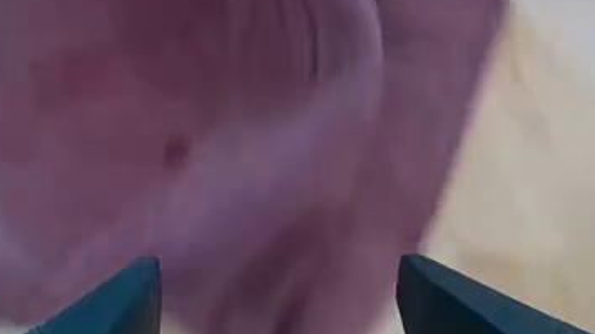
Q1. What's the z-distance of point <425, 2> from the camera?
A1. 146 mm from the camera.

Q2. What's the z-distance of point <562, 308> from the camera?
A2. 133 mm from the camera.

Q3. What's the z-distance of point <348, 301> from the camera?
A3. 147 mm from the camera.

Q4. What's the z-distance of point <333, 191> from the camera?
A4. 143 mm from the camera.

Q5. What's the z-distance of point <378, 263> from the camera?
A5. 148 mm from the camera.

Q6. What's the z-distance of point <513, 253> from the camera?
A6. 139 mm from the camera.

